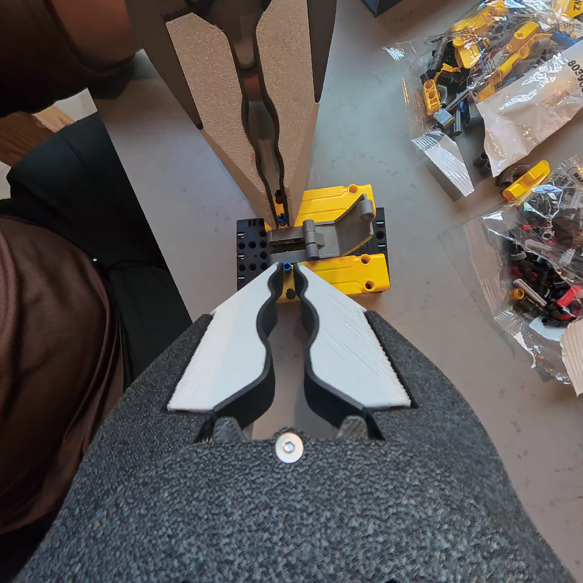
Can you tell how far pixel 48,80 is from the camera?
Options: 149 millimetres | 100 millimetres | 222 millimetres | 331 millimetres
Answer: 222 millimetres
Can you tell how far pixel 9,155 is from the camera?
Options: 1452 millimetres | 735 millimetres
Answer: 735 millimetres
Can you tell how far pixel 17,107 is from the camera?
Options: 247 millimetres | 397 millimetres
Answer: 247 millimetres
